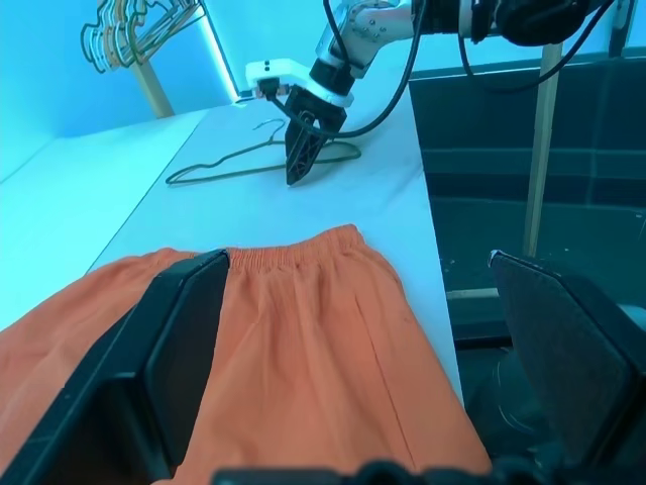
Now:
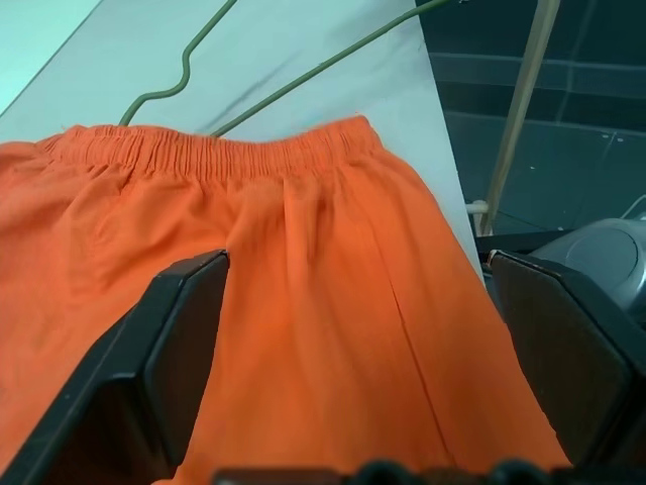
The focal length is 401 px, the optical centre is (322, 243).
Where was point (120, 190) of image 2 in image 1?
hidden
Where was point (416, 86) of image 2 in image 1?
[405, 200]
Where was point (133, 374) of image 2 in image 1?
on the gripper
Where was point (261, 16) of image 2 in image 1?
hidden
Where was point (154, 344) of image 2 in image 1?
on the gripper
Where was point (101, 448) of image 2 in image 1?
on the gripper
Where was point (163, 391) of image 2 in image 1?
on the gripper
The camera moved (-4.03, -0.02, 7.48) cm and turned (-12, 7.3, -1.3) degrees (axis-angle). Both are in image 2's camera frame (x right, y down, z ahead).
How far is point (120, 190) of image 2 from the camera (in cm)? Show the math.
In image 1: hidden, so can't triangulate
Estimated depth ≈ 22.8 cm
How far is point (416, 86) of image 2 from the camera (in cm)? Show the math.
In image 1: (405, 200)
Lens distortion: small
Corrected for the turn = (405, 200) rotated by (12, -7.3, 1.3) degrees = (357, 115)
Shift in x = 357 - 416 = -59 px
Pixels from centre = 357 - 322 = 35 px
Depth = (focal length · move right - pixels from centre · move ahead) / shift = (401 · (-4.03) - 35 · 7.48) / (-59) = (-1616.03 - 261.8) / (-59) = -1877.83 / (-59) = 31.8 cm
